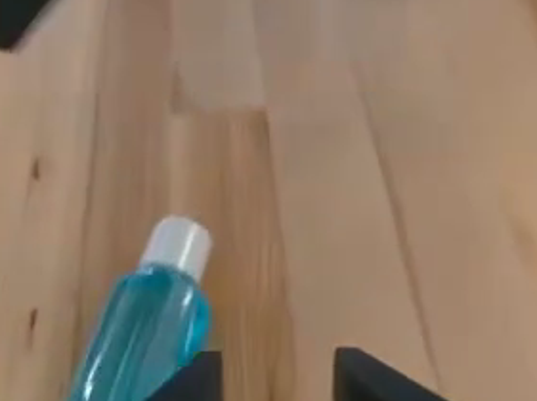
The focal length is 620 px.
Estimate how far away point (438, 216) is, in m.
0.243
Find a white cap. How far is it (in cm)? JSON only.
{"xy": [178, 243], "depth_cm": 21.6}
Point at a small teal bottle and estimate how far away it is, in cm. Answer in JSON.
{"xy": [150, 338], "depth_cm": 19.9}
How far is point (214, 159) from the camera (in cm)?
26.8
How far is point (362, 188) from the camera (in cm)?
25.4
